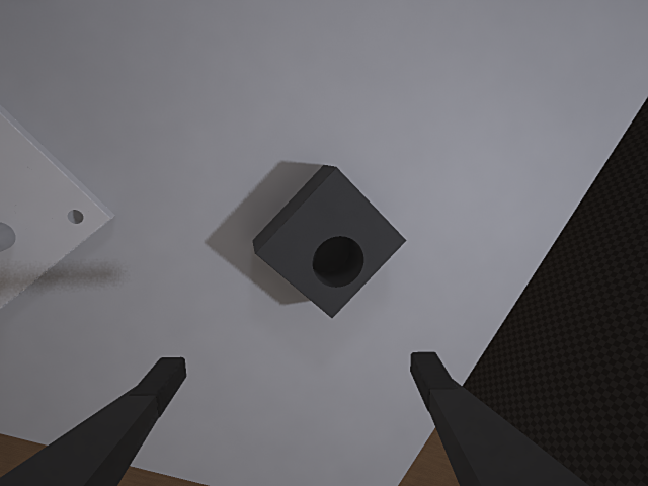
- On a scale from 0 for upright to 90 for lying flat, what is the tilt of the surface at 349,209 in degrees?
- Approximately 90 deg
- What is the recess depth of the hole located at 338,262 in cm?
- Approximately 3.0 centimeters
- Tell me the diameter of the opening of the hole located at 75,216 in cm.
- Approximately 0.8 centimeters
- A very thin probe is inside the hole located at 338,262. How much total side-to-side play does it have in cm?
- Approximately 3.3 centimeters
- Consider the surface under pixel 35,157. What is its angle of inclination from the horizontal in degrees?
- Approximately 1 deg
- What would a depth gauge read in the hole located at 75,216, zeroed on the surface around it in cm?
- Approximately 0.8 centimeters
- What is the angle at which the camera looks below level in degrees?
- Approximately 71 deg
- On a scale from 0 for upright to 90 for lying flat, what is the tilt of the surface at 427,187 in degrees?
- Approximately 90 deg
